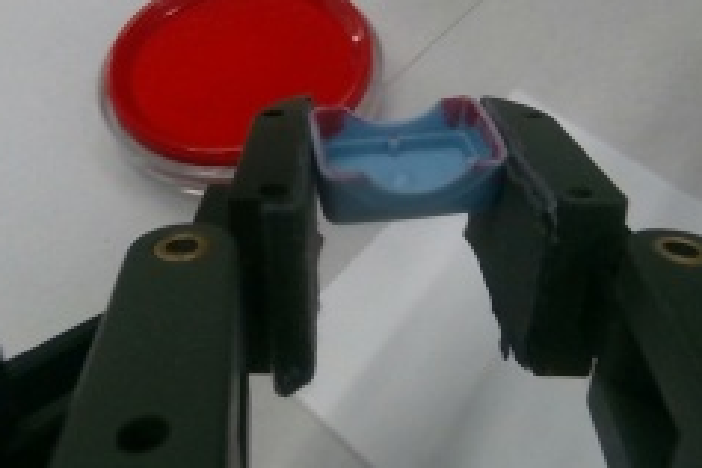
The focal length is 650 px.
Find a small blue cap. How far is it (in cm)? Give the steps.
Location: (407, 161)
Endpoints: (407, 123), (416, 218)
Span in pixels = √((416 − 407)² + (218 − 123)²) = 95 px
Physical span ≈ 1.2 cm
Depth = focal length × physical span ÷ span in pixels = 650 × 1.2 ÷ 95 = 8.2 cm
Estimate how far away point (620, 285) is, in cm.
6.5
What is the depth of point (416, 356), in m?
0.145
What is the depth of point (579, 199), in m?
0.066
